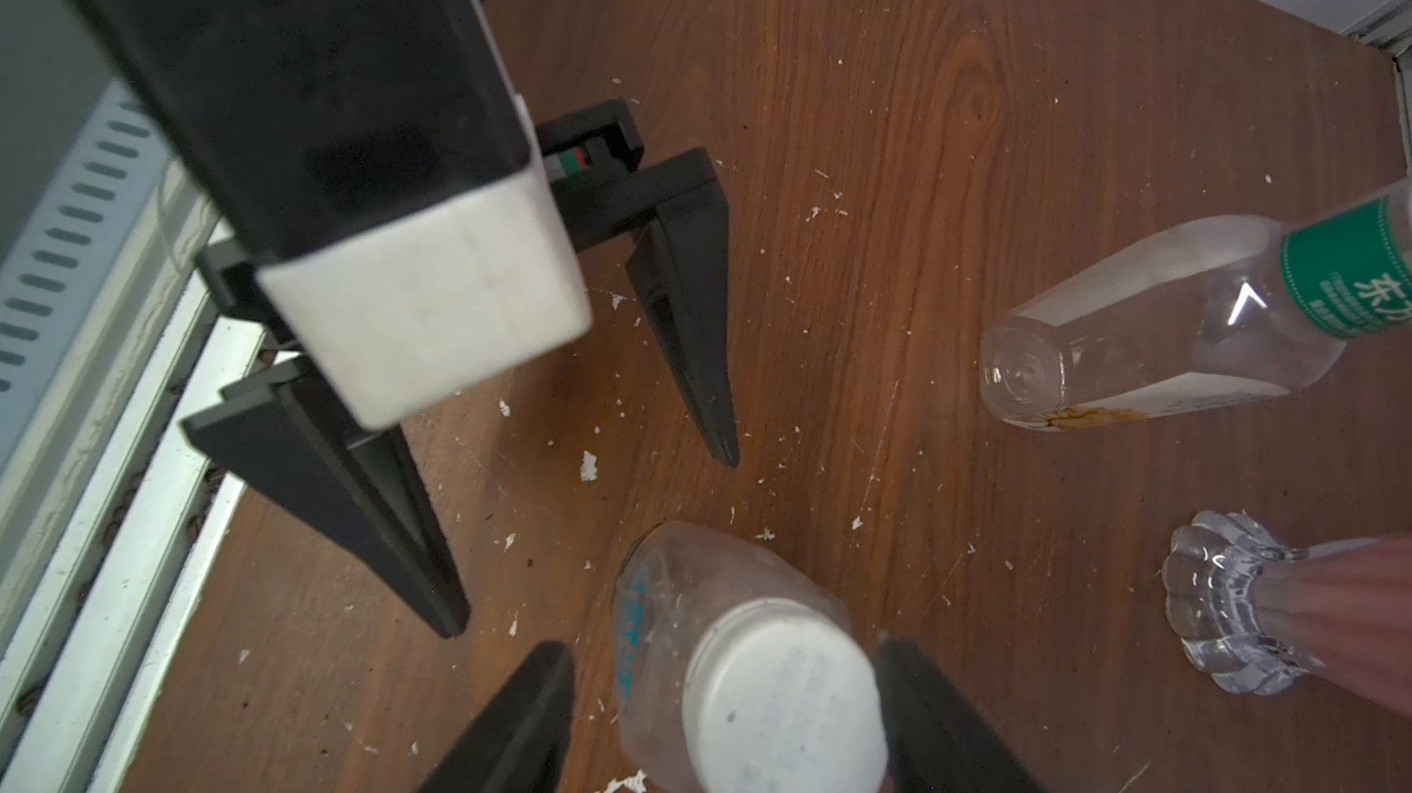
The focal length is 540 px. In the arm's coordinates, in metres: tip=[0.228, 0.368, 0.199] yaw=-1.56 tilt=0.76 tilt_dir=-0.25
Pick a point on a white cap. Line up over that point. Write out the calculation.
White cap: at (784, 728)
Spot straight below the gripper: (615, 574)
Error right in the image ≈ 0.020 m
Error up in the image ≈ -0.014 m
Image right, in the arm's axes = (cos(yaw), sin(yaw)) = (cos(-1.56), sin(-1.56)) = (0.011, -1.000)
Image up, in the arm's axes = (-sin(yaw), cos(yaw)) = (1.000, 0.011)
Move = error right * image right + error up * image up = 0.020 * (0.011, -1.000) + (-0.014) * (1.000, 0.011) = (-0.014, -0.020) m
New position = tip + move = (0.228, 0.368) + (-0.014, -0.020) = (0.214, 0.348) m
Distance to move = sqrt((-0.014)^2 + (-0.020)^2) = 0.024 m
Lined up to begin with (within 0.02 m)? 0.024 >= 0.02, so no
